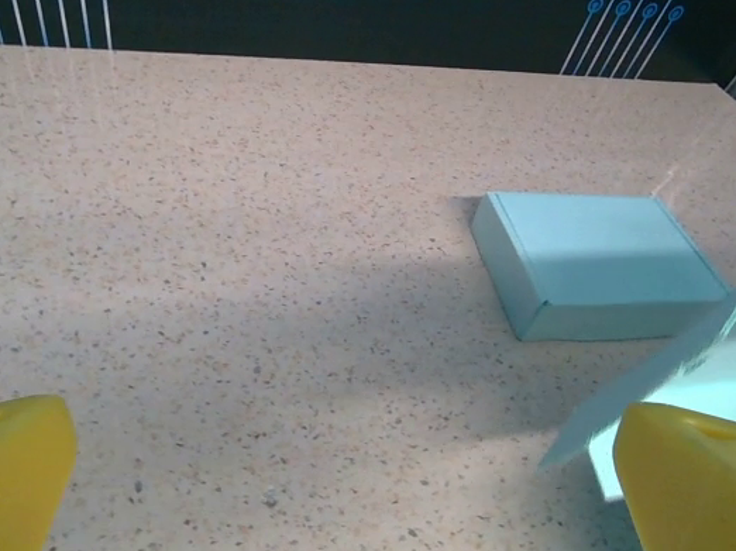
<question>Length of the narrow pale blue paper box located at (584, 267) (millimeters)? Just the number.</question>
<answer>159</answer>
